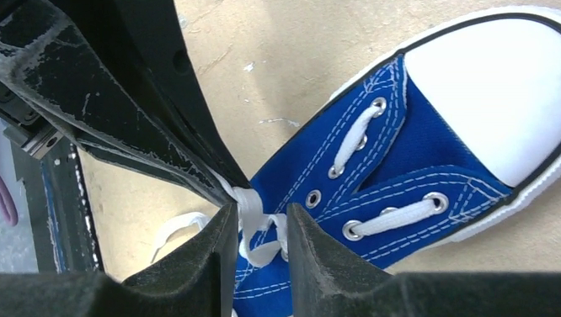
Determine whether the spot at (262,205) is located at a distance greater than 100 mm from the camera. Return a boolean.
true
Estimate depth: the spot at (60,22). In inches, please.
3 in
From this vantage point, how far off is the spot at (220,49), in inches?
11 in
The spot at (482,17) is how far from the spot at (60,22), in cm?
15 cm
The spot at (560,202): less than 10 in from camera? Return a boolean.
true
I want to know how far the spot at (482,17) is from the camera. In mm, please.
147 mm
